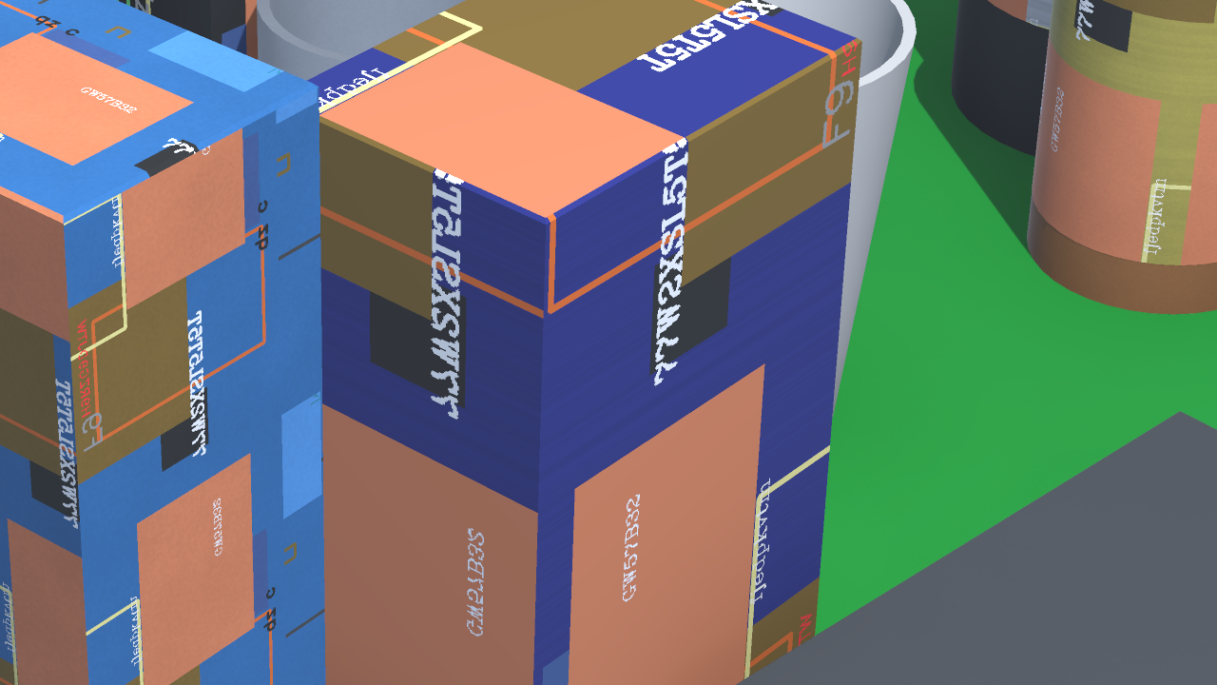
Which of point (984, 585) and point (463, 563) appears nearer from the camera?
point (463, 563)

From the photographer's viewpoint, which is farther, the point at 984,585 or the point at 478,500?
the point at 984,585

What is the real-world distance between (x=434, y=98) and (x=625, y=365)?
2.53 inches

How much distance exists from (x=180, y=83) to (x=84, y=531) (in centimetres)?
7.5

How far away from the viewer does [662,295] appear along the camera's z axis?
708mm

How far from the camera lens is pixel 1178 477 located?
838mm

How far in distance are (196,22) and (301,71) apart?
0.149 ft

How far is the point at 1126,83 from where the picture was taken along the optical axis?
913mm

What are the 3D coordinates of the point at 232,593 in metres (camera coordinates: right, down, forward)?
(-0.065, 0.043, 0.626)

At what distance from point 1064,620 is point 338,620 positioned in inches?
6.28

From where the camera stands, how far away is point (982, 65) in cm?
101.6

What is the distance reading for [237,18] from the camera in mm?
879

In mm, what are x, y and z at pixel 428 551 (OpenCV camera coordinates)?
(-36, 42, 729)

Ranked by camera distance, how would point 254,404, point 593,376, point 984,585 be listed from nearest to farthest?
point 254,404
point 593,376
point 984,585

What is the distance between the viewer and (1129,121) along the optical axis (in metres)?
0.918

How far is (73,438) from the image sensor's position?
0.576m

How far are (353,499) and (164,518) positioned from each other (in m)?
0.138

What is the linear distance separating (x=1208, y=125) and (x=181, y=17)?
260 millimetres

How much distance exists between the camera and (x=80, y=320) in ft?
1.856

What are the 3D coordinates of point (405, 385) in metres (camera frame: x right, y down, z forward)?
(-0.040, 0.009, 0.712)

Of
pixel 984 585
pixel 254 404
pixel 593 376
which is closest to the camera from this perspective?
pixel 254 404

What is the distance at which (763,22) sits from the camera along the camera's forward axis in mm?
737
